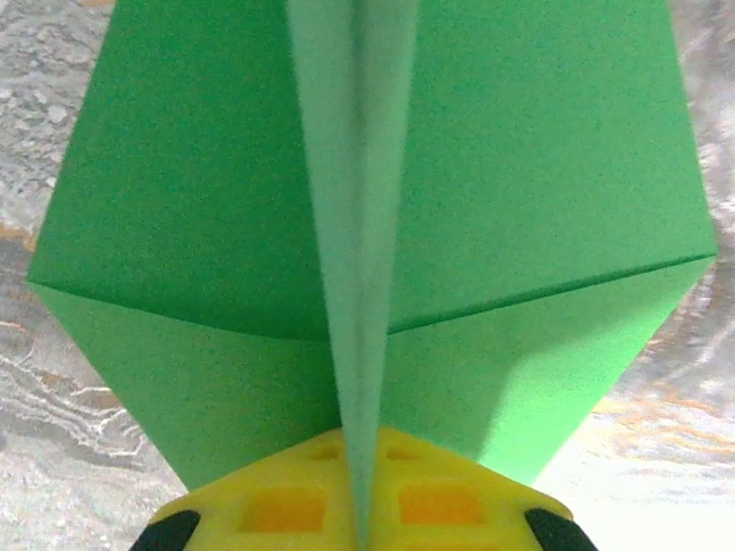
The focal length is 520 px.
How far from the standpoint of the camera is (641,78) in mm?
70

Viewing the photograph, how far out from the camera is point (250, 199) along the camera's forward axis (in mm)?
72

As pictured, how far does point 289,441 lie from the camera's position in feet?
0.285

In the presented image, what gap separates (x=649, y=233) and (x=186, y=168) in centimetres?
6.6

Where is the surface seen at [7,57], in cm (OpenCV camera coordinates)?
(-6.6, -4.0, 9.2)

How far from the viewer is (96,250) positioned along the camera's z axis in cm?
7.3

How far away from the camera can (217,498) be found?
0.066 m

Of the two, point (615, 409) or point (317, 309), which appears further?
point (615, 409)

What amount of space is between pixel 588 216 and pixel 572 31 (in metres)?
0.025

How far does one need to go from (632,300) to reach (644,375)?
6.7cm

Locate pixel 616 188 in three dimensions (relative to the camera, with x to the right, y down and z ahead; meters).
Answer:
(0.035, -0.012, 0.073)

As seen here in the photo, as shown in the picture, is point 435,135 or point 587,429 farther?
point 587,429

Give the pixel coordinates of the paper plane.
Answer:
(359, 208)

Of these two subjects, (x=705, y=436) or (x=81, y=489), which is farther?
(x=705, y=436)

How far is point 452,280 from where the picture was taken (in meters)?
0.074

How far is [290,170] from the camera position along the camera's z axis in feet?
0.235

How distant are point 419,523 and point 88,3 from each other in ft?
0.338

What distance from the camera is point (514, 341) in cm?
8.0
